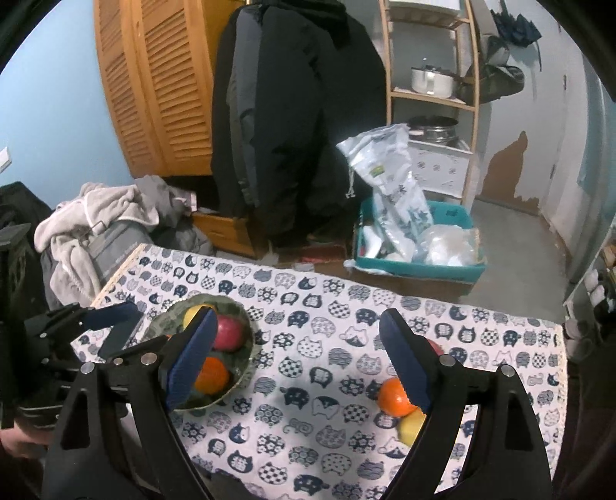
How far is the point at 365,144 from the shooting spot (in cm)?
50.7

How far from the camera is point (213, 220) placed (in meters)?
1.005

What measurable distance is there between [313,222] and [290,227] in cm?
9.6

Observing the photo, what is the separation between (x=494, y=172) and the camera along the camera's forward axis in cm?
112.0

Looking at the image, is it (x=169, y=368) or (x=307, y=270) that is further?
(x=307, y=270)

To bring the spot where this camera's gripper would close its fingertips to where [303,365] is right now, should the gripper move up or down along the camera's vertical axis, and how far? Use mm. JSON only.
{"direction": "down", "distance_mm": 147}

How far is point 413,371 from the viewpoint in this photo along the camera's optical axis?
0.073m

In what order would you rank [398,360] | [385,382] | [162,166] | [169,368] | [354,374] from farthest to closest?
[162,166], [354,374], [385,382], [398,360], [169,368]

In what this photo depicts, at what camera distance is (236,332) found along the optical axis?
36.7 centimetres

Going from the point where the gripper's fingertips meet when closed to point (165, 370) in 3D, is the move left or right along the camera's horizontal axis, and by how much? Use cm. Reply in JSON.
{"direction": "left", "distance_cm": 4.7}

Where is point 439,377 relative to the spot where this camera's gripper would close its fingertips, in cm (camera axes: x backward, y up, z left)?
(6.6, -0.8, -4.8)

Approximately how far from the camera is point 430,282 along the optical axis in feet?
1.723

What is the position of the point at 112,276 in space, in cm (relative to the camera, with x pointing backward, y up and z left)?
(-54.7, -8.2, 54.9)

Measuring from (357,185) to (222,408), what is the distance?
571 mm

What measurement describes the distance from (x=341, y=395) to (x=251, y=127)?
2.046ft

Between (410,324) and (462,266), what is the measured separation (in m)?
0.252

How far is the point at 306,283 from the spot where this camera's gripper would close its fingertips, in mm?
341

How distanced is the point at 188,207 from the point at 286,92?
2.407 ft

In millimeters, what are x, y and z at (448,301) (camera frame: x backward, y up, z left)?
(-551, -145, -417)

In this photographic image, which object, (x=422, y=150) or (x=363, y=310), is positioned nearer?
(x=363, y=310)

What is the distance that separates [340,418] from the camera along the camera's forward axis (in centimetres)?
28.4

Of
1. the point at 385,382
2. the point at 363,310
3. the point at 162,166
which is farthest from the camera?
the point at 162,166

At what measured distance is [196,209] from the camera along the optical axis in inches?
41.16

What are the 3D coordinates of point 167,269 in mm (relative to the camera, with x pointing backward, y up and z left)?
(-565, -56, 347)

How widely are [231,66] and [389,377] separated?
2.685 feet

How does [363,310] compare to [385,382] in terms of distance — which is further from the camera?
[363,310]

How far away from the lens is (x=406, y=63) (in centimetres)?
63.9
